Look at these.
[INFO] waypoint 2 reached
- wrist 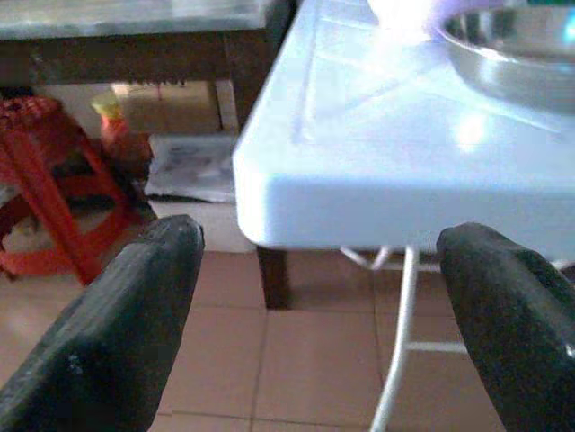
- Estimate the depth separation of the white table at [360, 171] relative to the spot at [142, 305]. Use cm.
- 10.0cm
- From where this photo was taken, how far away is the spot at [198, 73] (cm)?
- 55.9cm
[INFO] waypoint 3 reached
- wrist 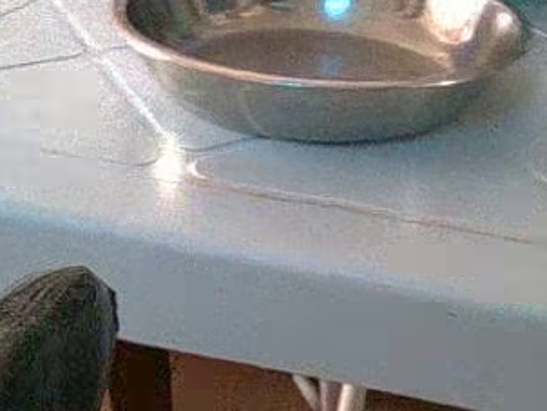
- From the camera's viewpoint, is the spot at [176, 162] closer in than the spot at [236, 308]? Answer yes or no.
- No
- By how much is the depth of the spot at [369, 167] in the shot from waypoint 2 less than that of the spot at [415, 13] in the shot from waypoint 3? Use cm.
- 16.8cm
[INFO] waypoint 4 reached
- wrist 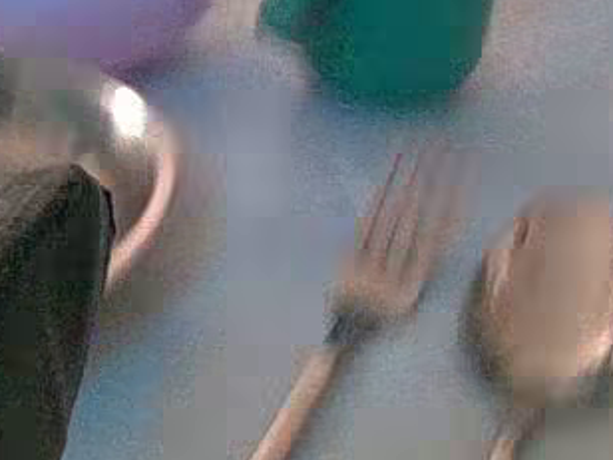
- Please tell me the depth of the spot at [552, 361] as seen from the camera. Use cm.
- 18.3cm
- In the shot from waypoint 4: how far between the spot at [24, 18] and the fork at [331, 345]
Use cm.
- 15.3cm
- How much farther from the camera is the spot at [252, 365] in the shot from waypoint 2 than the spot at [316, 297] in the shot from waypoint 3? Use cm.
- 65.9cm
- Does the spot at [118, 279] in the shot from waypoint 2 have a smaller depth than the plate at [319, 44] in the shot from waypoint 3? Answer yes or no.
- Yes
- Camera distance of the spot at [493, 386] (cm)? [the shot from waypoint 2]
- 7.4cm
